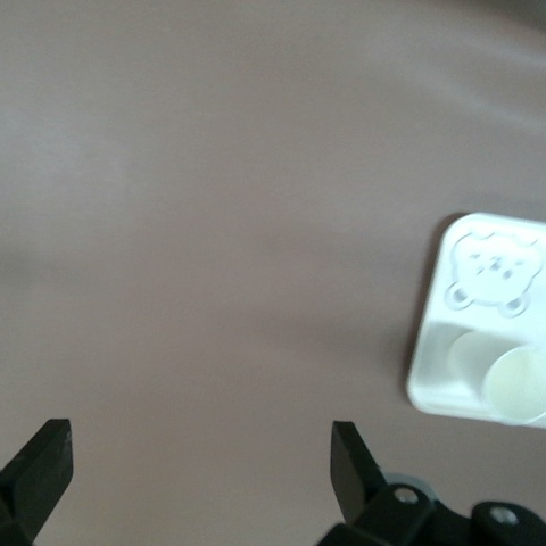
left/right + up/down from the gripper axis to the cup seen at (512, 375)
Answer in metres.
0.28 right; 0.05 down
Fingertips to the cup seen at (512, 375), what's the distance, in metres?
0.38
